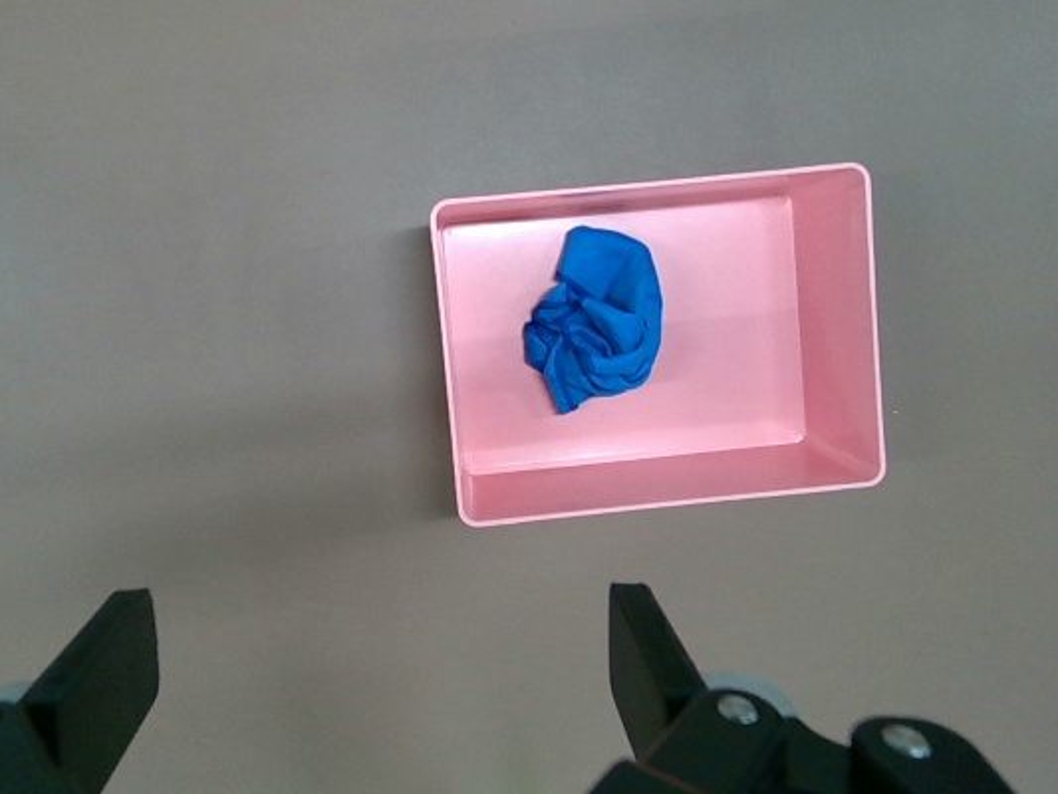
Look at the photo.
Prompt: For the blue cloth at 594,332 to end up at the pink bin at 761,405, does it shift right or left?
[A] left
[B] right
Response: B

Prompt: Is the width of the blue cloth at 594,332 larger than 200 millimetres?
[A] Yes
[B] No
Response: B

